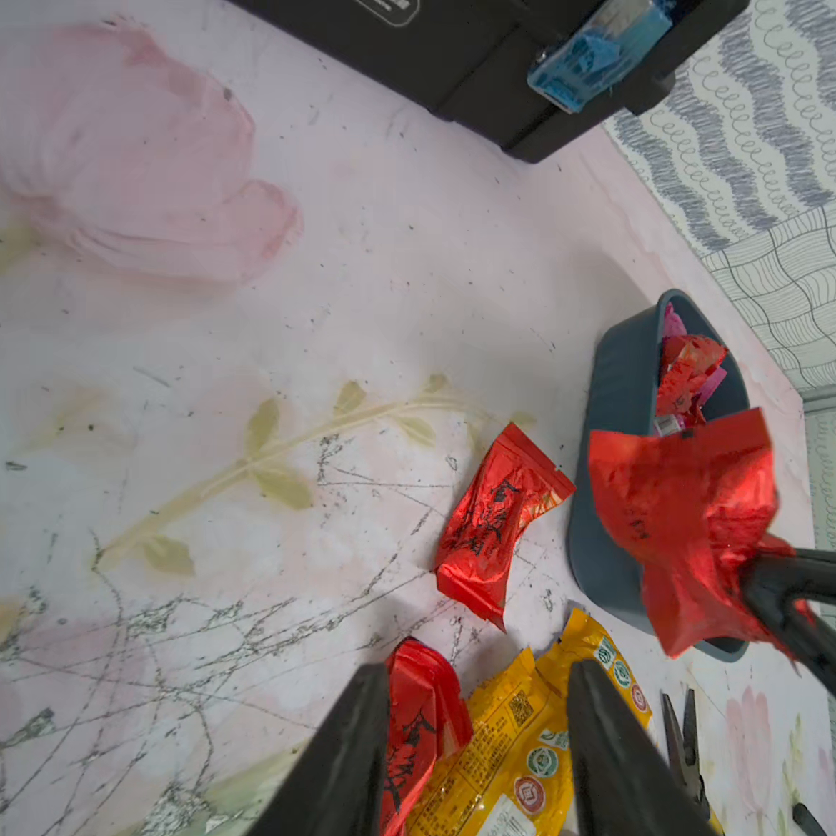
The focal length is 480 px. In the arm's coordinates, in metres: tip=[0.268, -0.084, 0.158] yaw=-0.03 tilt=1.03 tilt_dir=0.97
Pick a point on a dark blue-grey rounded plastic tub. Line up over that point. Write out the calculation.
Dark blue-grey rounded plastic tub: pixel (614, 386)
Where the gripper would land: (249, 643)
Offset right in the image ≈ 0.226 m
Offset up in the image ≈ 0.155 m
Image right, in the arm's axes = (cos(yaw), sin(yaw)) = (cos(-0.03), sin(-0.03)) = (1.000, -0.030)
Image up, in the arm's axes = (-sin(yaw), cos(yaw)) = (0.030, 1.000)
Move = offset right × image right + offset up × image up = 0.226 × (1.000, -0.030) + 0.155 × (0.030, 1.000) = (0.231, 0.148) m
New position = tip + move = (0.268, -0.084) + (0.231, 0.148) = (0.499, 0.064) m
Length of the move = √(0.231² + 0.148²) = 0.274 m
Lined up before the move (within 0.02 m)? 0.274 ≥ 0.02, so no
